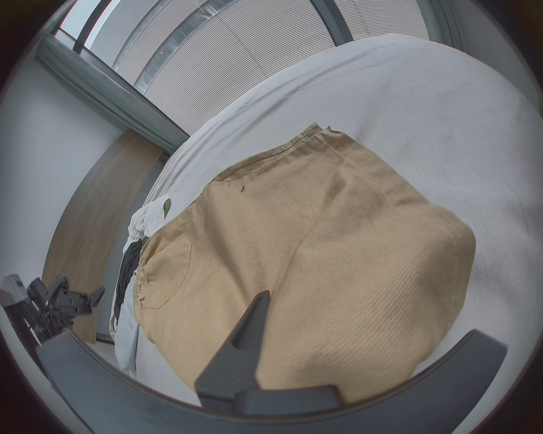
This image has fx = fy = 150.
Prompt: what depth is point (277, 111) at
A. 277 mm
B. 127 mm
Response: A

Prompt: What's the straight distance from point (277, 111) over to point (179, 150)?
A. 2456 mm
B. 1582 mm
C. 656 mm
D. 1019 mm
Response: D

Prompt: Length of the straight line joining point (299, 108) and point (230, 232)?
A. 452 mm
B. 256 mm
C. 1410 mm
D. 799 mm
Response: B

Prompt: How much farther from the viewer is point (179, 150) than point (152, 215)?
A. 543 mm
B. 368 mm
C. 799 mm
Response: A

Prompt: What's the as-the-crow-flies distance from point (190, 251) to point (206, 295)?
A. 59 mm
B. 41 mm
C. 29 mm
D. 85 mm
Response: D

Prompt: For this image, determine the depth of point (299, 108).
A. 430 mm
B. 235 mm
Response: B

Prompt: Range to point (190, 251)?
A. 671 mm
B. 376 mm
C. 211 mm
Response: C

